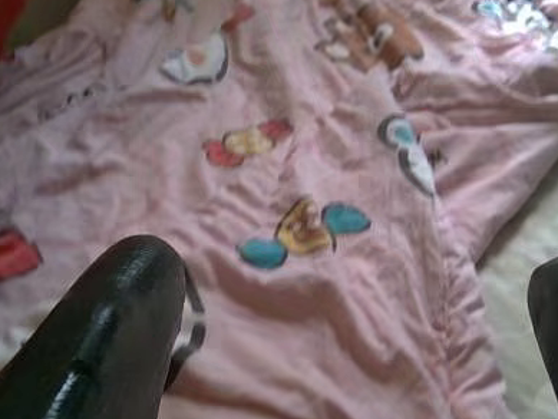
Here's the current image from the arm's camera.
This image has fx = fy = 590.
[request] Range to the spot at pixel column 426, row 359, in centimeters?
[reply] Roughly 44.8 centimeters.
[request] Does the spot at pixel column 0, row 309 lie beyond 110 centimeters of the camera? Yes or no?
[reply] No.
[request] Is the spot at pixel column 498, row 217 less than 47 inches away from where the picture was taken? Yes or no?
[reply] Yes.
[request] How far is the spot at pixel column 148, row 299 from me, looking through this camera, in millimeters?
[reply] Depth: 85 millimeters.
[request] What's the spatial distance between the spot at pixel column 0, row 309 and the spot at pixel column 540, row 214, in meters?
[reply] Somewhere around 0.546 meters.
